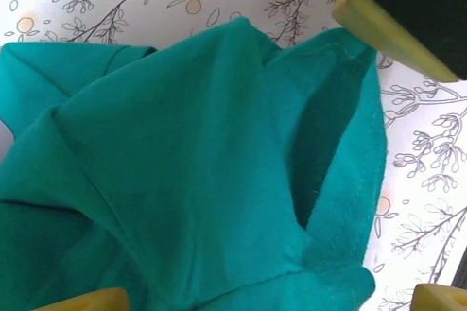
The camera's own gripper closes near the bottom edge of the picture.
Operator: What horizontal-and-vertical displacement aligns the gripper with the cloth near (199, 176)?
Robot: Left: 2.2 cm, up: 1.9 cm.
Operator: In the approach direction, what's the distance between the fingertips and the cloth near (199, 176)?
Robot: About 3.3 cm.
